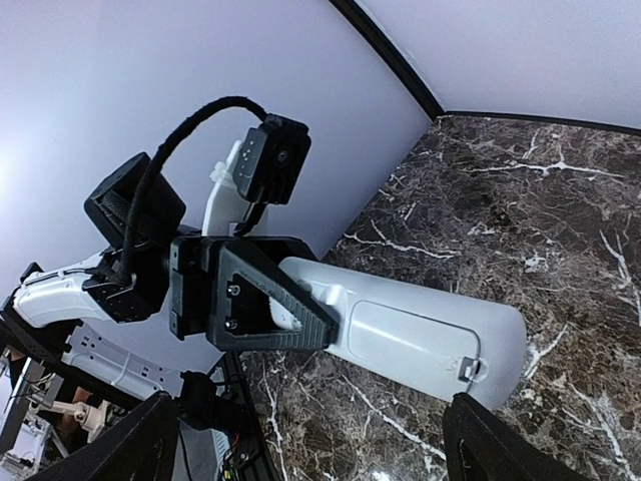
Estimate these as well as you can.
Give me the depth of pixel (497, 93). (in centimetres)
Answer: 53.8 cm
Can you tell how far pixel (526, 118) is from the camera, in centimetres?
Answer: 49.8 cm
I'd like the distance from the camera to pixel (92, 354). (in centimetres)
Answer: 41.5 cm
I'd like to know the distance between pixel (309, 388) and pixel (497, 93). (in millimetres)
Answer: 619 mm
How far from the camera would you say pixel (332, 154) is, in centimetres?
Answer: 70.5 cm
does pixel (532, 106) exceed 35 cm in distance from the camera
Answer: Yes
